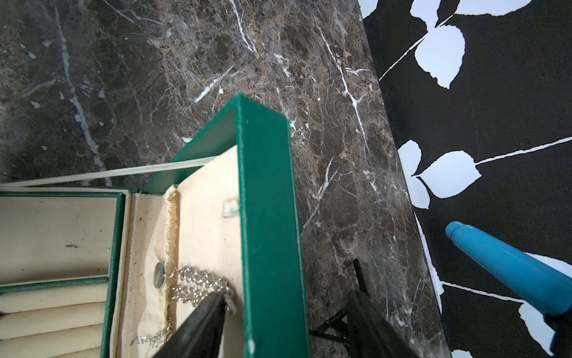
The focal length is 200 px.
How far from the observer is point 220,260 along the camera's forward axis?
105mm

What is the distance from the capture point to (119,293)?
0.168 meters

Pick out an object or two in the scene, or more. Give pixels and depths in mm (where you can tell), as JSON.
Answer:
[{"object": "blue cylinder", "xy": [508, 272], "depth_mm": 179}, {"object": "pale jewelry chain", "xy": [194, 280]}, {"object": "round snap", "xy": [159, 275], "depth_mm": 151}]

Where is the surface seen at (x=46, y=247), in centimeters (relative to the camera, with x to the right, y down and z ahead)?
(-18.7, 4.6, 15.8)

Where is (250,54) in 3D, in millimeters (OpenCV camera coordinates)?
(-55, -201, 333)

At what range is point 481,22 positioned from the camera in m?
0.294

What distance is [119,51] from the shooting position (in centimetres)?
25.8

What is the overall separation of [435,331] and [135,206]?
0.502 meters

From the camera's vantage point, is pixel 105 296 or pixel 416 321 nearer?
pixel 105 296

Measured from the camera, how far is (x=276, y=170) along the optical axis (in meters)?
0.085

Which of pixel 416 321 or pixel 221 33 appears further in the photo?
pixel 416 321

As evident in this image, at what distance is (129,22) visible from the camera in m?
0.270

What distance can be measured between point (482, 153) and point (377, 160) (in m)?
0.147

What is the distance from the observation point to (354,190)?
356mm

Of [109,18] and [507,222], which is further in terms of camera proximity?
[507,222]

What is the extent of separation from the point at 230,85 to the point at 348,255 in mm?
311

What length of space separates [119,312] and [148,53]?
0.288 m

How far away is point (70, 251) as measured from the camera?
164 millimetres
